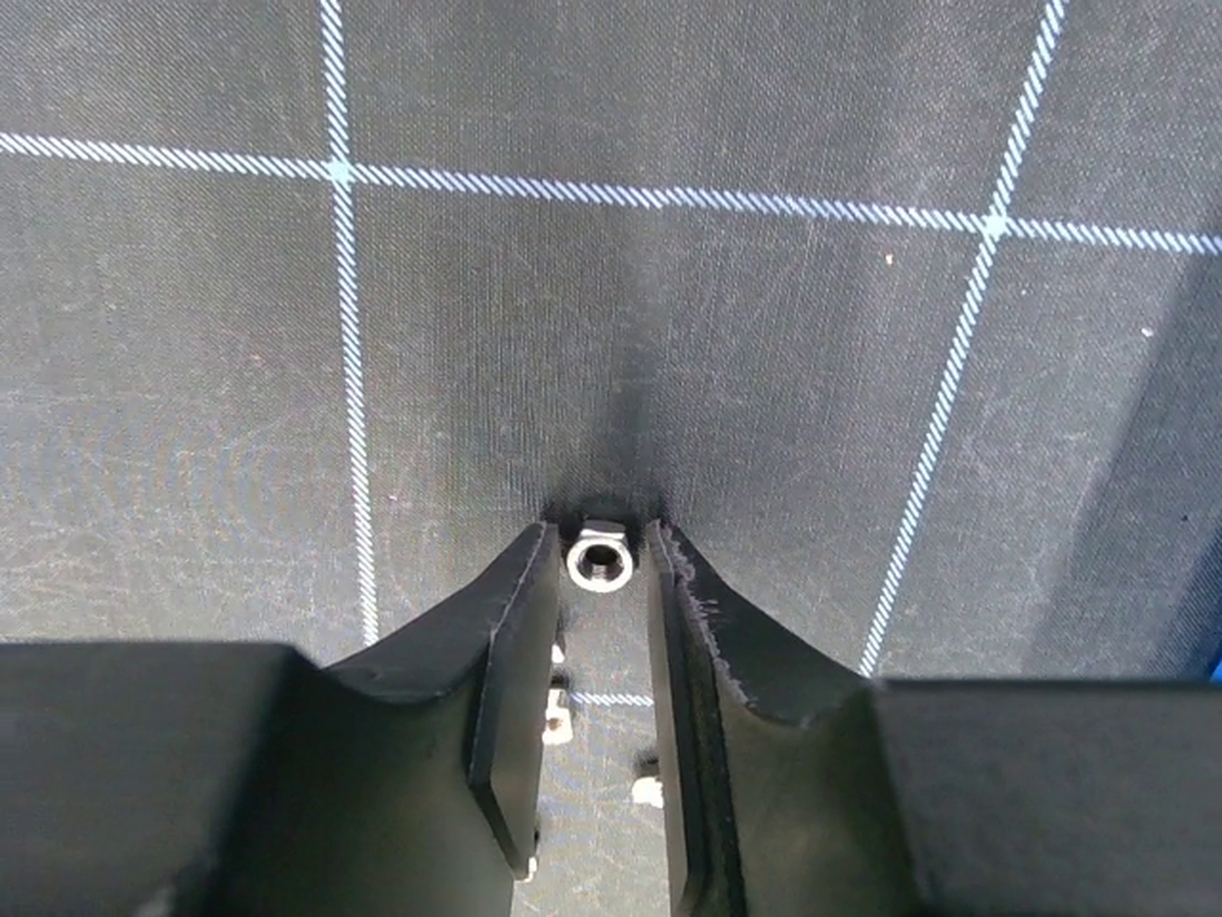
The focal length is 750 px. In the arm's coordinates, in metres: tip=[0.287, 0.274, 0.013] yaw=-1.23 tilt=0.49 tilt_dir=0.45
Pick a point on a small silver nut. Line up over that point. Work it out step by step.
Small silver nut: at (600, 556)
Where the gripper would land: (599, 547)
Error right in the picture: about 0.000 m
Error up in the picture: about -0.003 m
Picture right, in the arm's axes = (cos(yaw), sin(yaw)) = (cos(-1.23), sin(-1.23)) = (0.334, -0.942)
Picture up, in the arm's axes = (-sin(yaw), cos(yaw)) = (0.942, 0.334)
Move = error right * picture right + error up * picture up = 0.000 * (0.334, -0.942) + (-0.003) * (0.942, 0.334) = (-0.003, -0.001) m
Goal = tip + move = (0.287, 0.274) + (-0.003, -0.001) = (0.284, 0.273) m
Length of the move = sqrt((-0.003)^2 + (-0.001)^2) = 0.003 m
Already lined up (within 0.02 m)? 0.003 < 0.02, so yes
